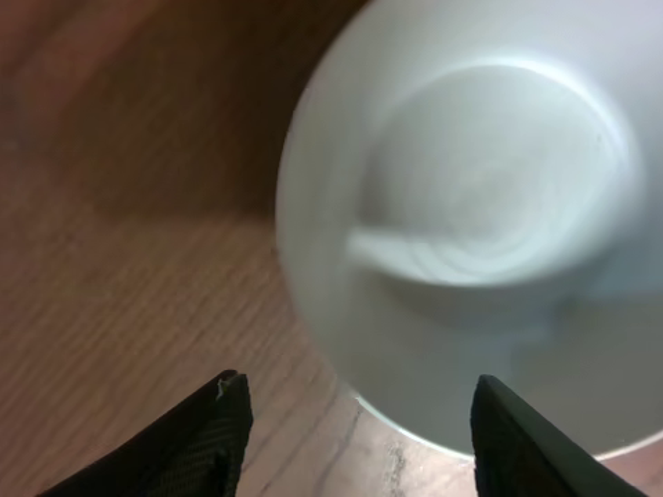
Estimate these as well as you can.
[request] The white cup near (540,220) closer than 7 centimetres to the lens?
[reply] No
[request] In this picture, how far from the camera is the spot at pixel (283,71)?
[reply] 14.2 centimetres
[request] What's the camera's distance to the spot at pixel (481,216)?
[reply] 14.4 centimetres
[request] the depth at the spot at pixel (116,145)?
[reply] 14.9 centimetres
[request] please estimate depth for the spot at pixel (586,314)
[reply] 14.2 centimetres
[request] distance from the spot at pixel (481,216) to the spot at pixel (217,55)?
[reply] 9.9 centimetres
